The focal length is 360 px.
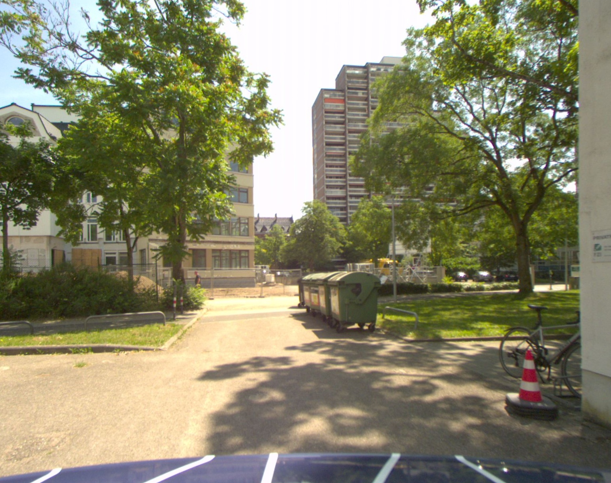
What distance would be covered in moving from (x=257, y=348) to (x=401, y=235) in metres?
16.0

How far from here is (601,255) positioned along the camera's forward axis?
3.43 m

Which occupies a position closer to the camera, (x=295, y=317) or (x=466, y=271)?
(x=295, y=317)

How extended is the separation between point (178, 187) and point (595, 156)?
10.3 m

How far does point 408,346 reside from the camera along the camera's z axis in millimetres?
7440

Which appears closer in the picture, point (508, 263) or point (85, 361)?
point (85, 361)

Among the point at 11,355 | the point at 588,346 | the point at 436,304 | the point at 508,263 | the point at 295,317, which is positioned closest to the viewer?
the point at 588,346

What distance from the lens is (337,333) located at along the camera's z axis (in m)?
9.52

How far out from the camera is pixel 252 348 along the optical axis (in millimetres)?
7362

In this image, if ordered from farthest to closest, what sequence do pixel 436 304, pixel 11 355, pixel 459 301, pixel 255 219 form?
pixel 255 219
pixel 459 301
pixel 436 304
pixel 11 355

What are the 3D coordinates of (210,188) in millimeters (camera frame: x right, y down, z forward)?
(-3747, -1988, 13865)

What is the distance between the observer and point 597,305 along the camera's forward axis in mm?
3426

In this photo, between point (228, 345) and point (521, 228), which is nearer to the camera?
point (228, 345)

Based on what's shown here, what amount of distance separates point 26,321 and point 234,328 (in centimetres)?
719

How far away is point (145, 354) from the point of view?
6.47m

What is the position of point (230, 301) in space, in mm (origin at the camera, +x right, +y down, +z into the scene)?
(-4711, 3695, 21569)

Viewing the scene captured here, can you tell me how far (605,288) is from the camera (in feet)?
11.1

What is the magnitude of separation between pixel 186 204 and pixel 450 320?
9255mm

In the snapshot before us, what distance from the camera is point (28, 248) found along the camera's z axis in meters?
37.7

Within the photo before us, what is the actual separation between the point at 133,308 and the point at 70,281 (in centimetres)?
237

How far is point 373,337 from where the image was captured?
28.1ft

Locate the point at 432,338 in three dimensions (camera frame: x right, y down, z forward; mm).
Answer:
(2653, 2087, 7865)

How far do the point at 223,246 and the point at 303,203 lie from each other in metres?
17.2
